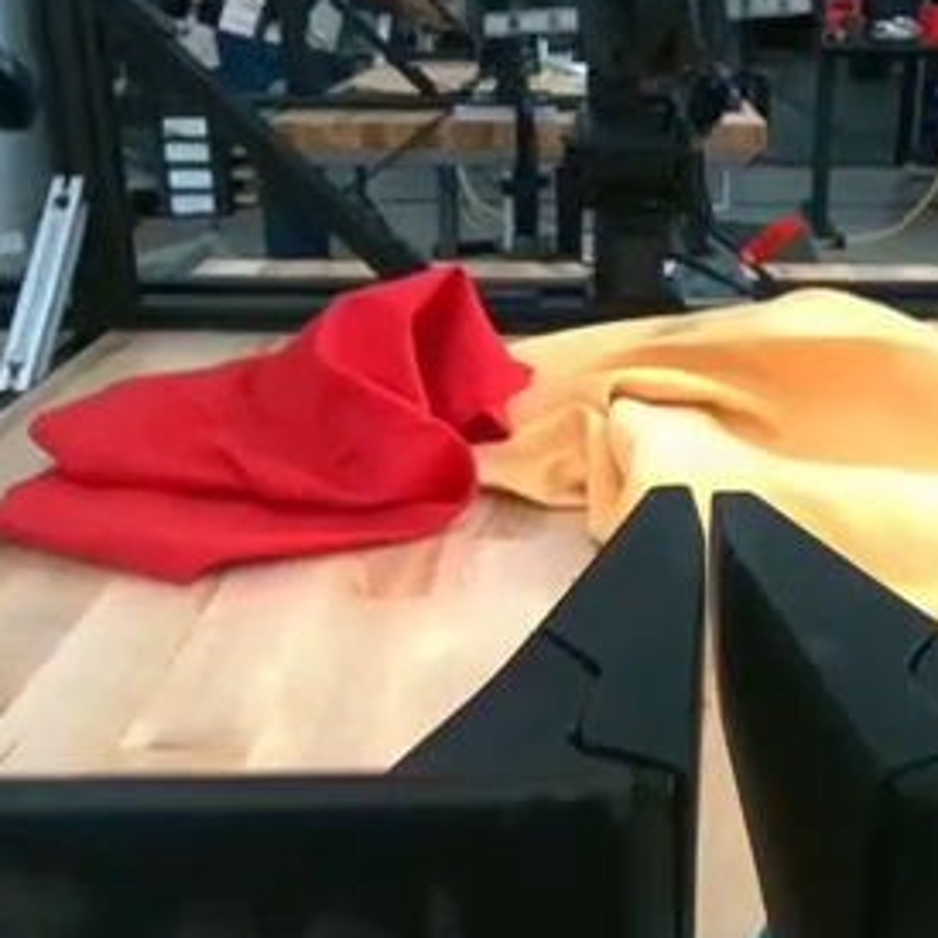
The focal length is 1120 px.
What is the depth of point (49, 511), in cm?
49.3
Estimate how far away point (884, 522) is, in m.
0.453
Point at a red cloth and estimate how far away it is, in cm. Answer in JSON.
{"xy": [282, 453], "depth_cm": 52.9}
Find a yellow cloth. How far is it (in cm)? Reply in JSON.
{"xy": [823, 402], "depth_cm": 57.3}
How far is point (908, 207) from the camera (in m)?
4.952
